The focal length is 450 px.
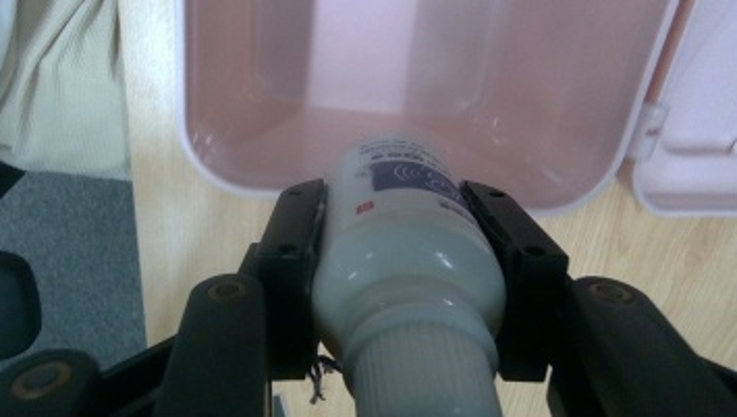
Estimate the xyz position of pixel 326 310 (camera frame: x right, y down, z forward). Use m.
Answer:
(-0.007, 0.016, 0.073)

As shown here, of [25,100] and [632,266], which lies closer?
[25,100]

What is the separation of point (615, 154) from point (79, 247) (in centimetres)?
104.2

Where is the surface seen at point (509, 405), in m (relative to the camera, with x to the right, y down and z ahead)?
(0.124, 0.174, 0.408)

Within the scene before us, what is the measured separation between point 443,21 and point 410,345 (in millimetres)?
236

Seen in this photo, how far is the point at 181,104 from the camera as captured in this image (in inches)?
5.33

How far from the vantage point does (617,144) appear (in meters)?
0.168

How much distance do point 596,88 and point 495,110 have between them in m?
0.088

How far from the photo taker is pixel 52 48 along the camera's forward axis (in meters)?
0.270

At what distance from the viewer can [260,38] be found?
25.0 cm

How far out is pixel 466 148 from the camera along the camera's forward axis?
0.250 metres

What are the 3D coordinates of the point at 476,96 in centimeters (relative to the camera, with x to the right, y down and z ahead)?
(6.6, -6.9, 27.9)

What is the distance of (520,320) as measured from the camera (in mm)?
79

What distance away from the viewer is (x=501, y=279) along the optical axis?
3.02 inches

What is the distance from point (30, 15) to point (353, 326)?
12.17 inches

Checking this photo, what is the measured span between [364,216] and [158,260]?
271 mm

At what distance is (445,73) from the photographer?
271mm

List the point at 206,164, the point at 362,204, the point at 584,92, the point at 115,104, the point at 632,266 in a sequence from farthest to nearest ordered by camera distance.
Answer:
the point at 632,266
the point at 115,104
the point at 584,92
the point at 206,164
the point at 362,204

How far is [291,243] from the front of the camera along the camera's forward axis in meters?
0.079

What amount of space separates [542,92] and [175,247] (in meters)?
0.245

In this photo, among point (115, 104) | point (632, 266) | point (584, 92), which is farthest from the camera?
point (632, 266)

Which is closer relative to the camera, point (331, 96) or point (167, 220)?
point (331, 96)

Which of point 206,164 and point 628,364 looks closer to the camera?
point 628,364
